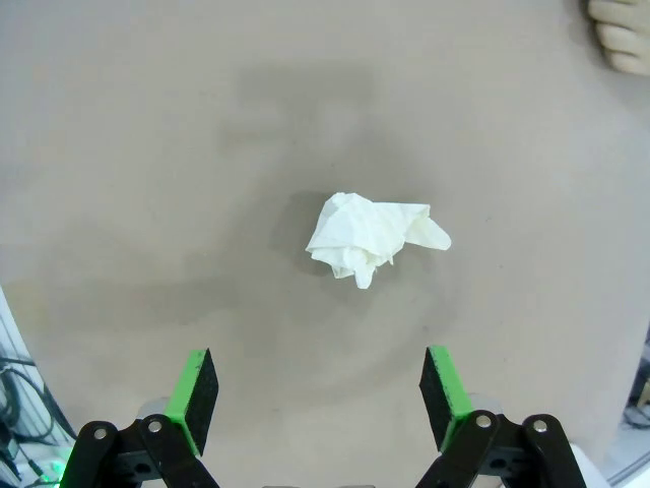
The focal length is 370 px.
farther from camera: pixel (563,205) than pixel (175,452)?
Yes.
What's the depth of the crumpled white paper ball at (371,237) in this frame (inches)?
~7.7 inches.
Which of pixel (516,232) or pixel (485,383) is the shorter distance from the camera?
Pixel (516,232).
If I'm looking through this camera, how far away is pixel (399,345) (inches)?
~9.9 inches.
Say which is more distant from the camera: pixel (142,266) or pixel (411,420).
Pixel (411,420).
